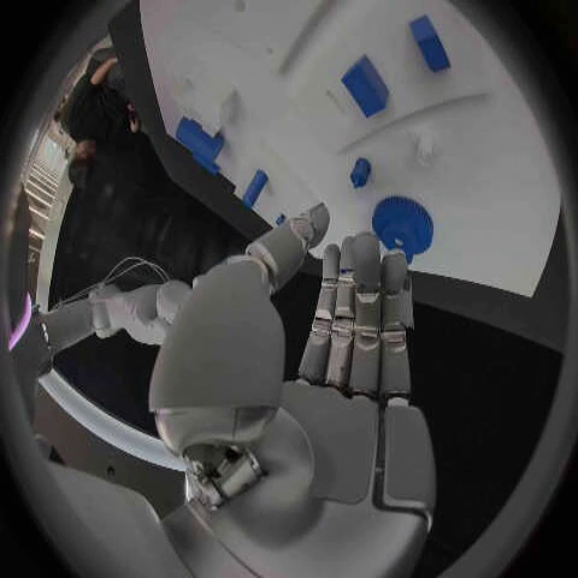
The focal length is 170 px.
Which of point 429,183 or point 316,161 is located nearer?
point 429,183

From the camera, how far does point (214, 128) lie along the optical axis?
13.3 centimetres

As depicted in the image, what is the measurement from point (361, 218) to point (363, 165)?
0.243 ft

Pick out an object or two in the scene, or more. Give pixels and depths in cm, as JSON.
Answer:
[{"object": "blue gear", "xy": [400, 224], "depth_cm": 12.2}]

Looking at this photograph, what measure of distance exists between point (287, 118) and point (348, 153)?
5.7 centimetres

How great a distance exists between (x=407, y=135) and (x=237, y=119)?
15.7 cm

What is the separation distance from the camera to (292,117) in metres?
0.11

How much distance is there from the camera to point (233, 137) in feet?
0.53

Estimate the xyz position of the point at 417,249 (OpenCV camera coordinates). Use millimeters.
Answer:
(119, -30, 129)

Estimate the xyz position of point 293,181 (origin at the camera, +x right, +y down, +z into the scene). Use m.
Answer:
(0.001, -0.098, 0.173)

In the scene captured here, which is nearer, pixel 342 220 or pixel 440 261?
pixel 440 261

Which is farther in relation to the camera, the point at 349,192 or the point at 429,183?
the point at 349,192

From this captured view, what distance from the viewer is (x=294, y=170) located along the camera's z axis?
0.543 ft

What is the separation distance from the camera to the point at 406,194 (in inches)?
4.32

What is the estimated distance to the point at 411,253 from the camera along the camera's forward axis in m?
0.14

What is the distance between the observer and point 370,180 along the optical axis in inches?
4.85

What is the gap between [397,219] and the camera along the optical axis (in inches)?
4.77

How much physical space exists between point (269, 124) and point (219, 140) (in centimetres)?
8.6
